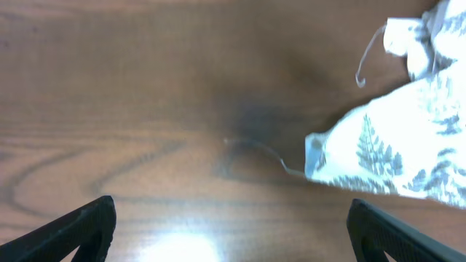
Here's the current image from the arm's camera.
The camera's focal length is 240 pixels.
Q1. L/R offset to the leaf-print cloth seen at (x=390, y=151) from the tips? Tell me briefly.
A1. 15.7 cm to the right, approximately.

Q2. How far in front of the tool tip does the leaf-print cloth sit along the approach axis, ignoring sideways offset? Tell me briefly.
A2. 13.1 cm or so.

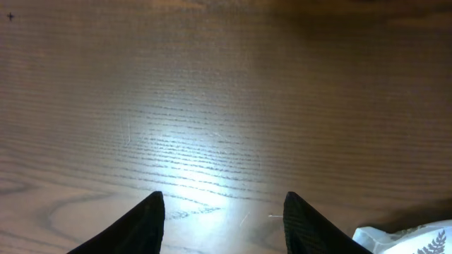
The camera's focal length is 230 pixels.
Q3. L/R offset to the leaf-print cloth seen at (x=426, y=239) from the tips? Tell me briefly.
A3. 18.0 cm to the right, approximately.

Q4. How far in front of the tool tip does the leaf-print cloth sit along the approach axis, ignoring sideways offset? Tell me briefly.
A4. 7.2 cm or so.

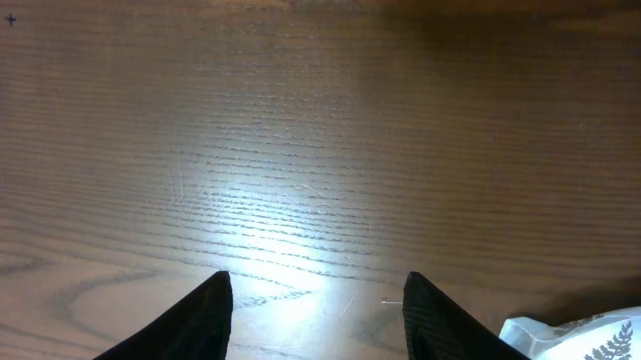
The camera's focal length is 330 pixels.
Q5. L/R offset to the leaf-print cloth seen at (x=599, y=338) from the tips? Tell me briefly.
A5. 17.8 cm to the right, approximately.

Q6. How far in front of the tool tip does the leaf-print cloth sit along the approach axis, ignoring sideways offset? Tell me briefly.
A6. 7.3 cm or so.

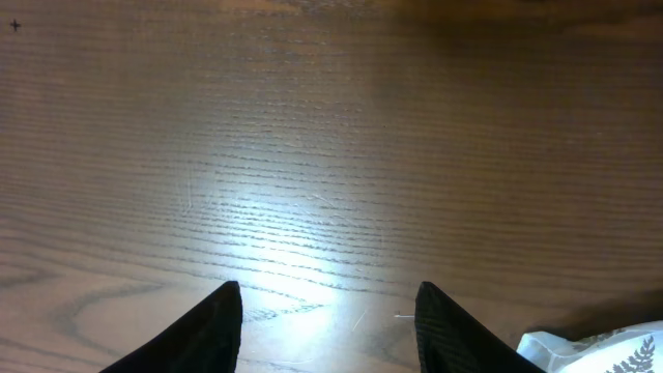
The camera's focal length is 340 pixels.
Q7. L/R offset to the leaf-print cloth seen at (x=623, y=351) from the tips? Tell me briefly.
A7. 17.9 cm to the right, approximately.

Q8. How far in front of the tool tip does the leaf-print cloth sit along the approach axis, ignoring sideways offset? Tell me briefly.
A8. 7.2 cm or so.

